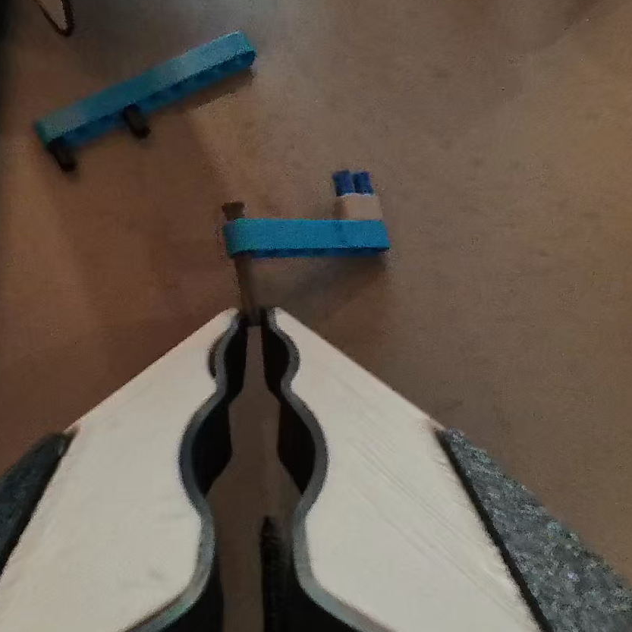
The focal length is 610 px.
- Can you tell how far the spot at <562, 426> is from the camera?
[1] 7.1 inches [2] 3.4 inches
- 1
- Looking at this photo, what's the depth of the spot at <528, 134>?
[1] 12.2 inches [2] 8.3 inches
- 2
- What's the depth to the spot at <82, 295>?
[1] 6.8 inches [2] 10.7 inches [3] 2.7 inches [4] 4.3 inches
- 1
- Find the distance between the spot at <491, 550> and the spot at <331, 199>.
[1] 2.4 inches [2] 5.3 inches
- 2
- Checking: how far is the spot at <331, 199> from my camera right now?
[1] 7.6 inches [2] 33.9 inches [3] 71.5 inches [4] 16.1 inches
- 1
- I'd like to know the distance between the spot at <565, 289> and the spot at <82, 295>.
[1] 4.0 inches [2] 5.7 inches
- 2
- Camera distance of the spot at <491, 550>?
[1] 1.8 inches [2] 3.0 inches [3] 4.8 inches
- 2
